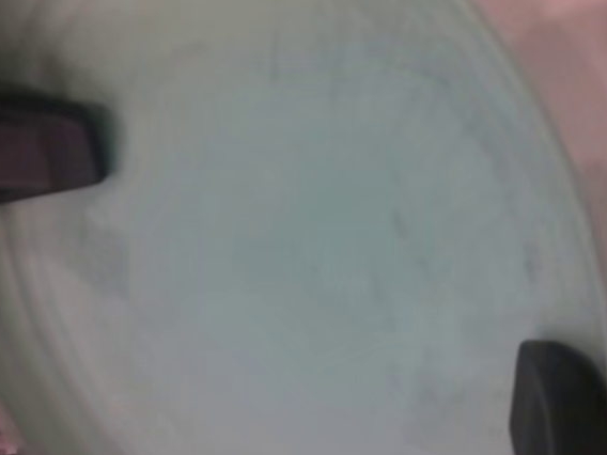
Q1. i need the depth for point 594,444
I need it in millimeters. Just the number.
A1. 89

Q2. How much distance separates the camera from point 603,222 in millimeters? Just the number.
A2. 200

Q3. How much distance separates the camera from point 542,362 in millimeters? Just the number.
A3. 112

